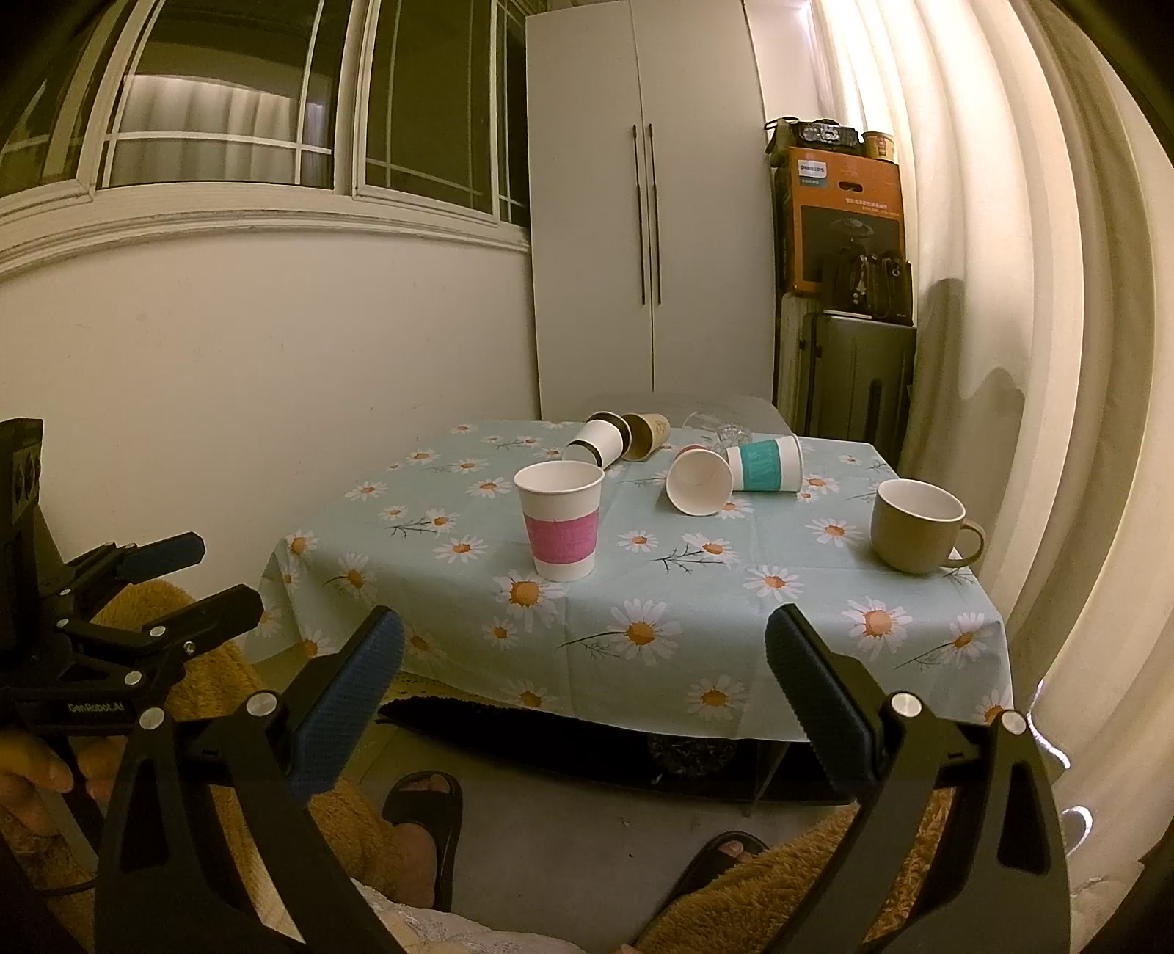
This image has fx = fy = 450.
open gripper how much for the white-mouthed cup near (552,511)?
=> Close to 2.4 inches.
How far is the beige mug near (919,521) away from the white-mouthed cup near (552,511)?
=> The distance is about 12.9 inches.
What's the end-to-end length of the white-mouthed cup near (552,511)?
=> It measures roughly 4.2 inches.
